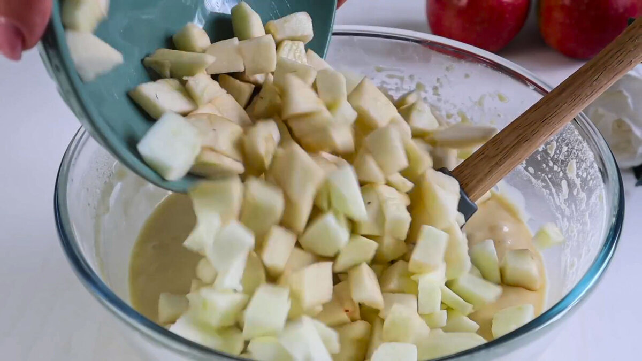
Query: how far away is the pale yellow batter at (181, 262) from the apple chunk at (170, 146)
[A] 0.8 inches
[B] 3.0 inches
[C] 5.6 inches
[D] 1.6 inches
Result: [B]
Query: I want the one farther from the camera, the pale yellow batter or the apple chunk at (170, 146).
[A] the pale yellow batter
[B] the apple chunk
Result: [A]
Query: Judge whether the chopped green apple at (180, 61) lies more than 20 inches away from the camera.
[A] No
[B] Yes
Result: [A]
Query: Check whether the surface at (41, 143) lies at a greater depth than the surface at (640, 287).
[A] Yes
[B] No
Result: [A]
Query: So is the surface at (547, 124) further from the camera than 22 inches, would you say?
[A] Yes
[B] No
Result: [B]
